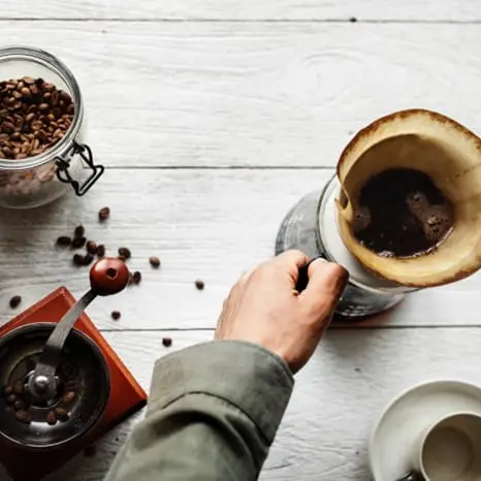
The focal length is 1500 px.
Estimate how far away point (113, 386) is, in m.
1.242
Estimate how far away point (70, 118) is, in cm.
126.5
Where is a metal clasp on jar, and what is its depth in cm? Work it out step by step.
Position in the image: (88, 162)
Edges: (69, 147), (87, 191)
Size in the image = √((87 - 69)² + (191 - 147)²) = 48 px
Physical size ≈ 4.0 cm
Distance = focal length × physical size / size in the image = 1500 × 4.0 / 48 = 125.0 cm
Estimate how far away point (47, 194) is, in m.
1.290
